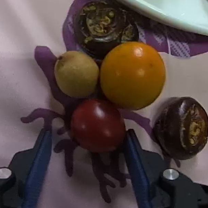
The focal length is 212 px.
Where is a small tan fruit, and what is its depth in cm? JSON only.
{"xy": [76, 74], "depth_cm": 11.8}
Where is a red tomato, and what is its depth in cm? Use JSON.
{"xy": [97, 124], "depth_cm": 11.3}
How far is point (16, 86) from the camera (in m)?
0.13
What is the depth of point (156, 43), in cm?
15.8
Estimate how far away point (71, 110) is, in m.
0.13
